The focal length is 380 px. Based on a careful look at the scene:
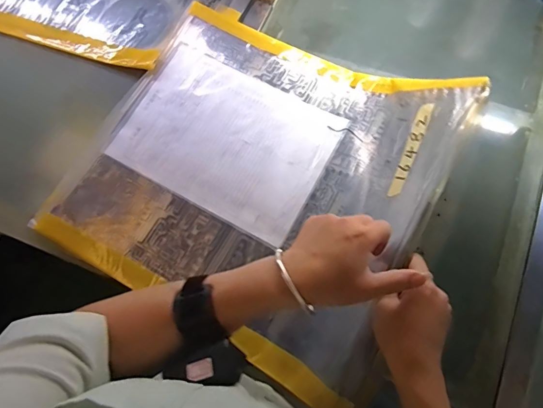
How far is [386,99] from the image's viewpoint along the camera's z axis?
52.4cm

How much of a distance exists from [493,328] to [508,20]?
1.646 ft

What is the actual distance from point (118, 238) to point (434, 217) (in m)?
0.42

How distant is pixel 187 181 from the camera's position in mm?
558

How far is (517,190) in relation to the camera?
50.4 cm

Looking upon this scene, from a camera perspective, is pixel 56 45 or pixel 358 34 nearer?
pixel 56 45

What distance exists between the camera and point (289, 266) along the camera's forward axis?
35.8 cm

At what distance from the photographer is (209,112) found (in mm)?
585

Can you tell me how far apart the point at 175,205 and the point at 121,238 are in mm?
84

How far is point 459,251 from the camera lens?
501 mm

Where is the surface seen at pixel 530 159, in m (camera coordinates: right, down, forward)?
(0.370, -0.063, 0.515)

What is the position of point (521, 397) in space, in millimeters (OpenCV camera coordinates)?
(306, 236, 450)

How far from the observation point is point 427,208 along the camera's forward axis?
40.2 cm

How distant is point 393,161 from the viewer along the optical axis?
1.561 ft

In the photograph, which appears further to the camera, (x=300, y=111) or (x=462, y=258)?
(x=300, y=111)

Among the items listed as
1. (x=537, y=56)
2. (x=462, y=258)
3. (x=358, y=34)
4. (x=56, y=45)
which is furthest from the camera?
(x=358, y=34)

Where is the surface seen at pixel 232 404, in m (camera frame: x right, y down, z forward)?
(-0.030, 0.156, 0.306)

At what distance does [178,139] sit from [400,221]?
34.8 cm

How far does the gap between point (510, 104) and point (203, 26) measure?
49.4 cm

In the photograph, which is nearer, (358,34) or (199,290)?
(199,290)

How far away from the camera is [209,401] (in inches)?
11.58

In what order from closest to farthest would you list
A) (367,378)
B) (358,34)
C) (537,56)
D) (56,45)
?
(367,378)
(537,56)
(56,45)
(358,34)

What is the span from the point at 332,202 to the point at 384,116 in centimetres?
14.1
